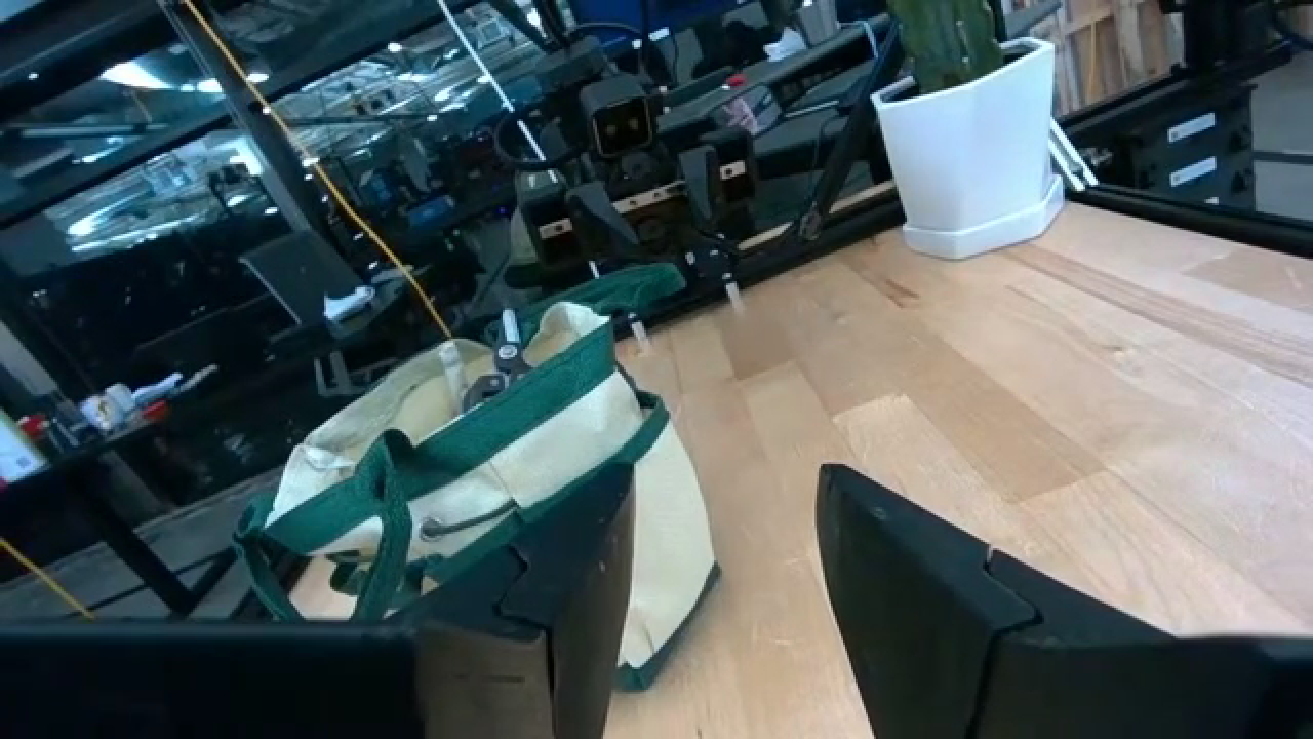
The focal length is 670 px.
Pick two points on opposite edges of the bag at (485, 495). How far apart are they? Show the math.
Actual size ≈ 20.9 cm
Opposite edges: (238, 525), (695, 470)
Size in the image = √((695 − 238)² + (525 − 470)²) = 460 px
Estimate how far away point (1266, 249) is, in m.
0.413
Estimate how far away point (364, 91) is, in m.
3.346
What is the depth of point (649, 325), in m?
0.734
